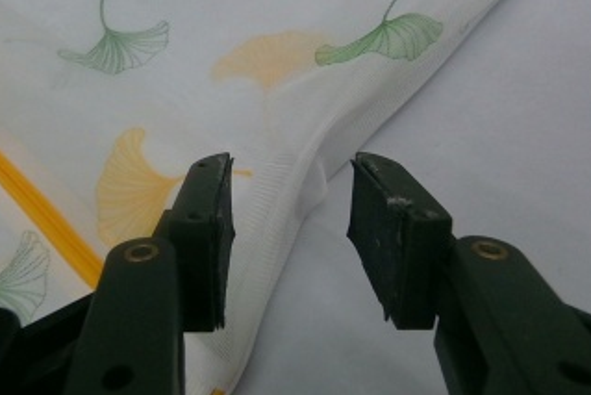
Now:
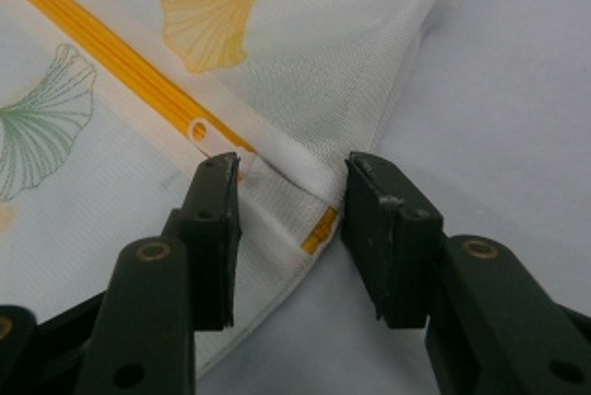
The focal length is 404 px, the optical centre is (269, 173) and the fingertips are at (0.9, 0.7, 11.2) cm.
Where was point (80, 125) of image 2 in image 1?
[36, 304]
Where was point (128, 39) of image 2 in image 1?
[77, 227]
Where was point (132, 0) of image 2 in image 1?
[82, 191]
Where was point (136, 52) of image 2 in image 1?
[82, 239]
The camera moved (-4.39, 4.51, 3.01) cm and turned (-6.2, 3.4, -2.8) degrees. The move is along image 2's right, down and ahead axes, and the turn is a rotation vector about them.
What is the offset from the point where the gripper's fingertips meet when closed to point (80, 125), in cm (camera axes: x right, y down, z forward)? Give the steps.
Match in image 1: (36, 304)
Lens distortion: small
Corrected for the turn = (36, 304) rotated by (6.2, -3.4, 2.8) degrees = (5, 249)
Parallax in y = 249 - 125 = 124 px
Pixels from centre = 249 - 173 = 76 px
Depth = (focal length × move down - pixels from centre × move ahead) / parallax = (404 × 4.51 - 76 × 3.01) / 124 = (1822.04 - 228.76) / 124 = 1593.28 / 124 = 12.8 cm
Right of the camera = (x - centre x) × depth / focal length = (80 - 269) × 12.8 / 404 = -6.0 cm
Down from the camera = (y - centre y) × depth / focal length = (125 - 173) × 12.8 / 404 = -1.5 cm
From the fingertips = (right, down, depth) - fingertips = (-6.0, -1.5, 12.8) - (0.9, 0.7, 11.2) = (-6.9, -2.2, 1.6) cm
Between the fingers? no
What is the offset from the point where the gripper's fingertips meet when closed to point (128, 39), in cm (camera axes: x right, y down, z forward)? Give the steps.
Match in image 1: (77, 227)
Lens distortion: small
Corrected for the turn = (77, 227) rotated by (6.2, -3.4, 2.8) degrees = (47, 174)
Parallax in y = 174 - 39 = 135 px
Pixels from centre = 174 - 173 = 1 px
Depth = (focal length × move down - pixels from centre × move ahead) / parallax = (404 × 4.51 - 1 × 3.01) / 135 = (1822.04 - 3.01) / 135 = 1819.03 / 135 = 13.5 cm
Right of the camera = (x - centre x) × depth / focal length = (128 - 269) × 13.5 / 404 = -4.7 cm
Down from the camera = (y - centre y) × depth / focal length = (39 - 173) × 13.5 / 404 = -4.5 cm
From the fingertips = (right, down, depth) - fingertips = (-4.7, -4.5, 13.5) - (0.9, 0.7, 11.2) = (-5.6, -5.2, 2.3) cm
Between the fingers? no
